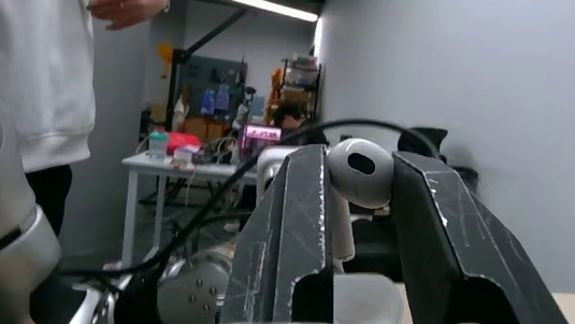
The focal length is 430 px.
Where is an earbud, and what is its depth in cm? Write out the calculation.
Position in the image: (360, 165)
Opposite edges: (360, 139), (360, 206)
Span in pixels = 206 - 139 = 67 px
True span ≈ 1.6 cm
Depth = focal length * true span / span in pixels = 430 * 1.6 / 67 = 10.3 cm
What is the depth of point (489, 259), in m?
0.06
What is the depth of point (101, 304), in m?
0.30
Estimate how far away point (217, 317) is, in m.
0.28
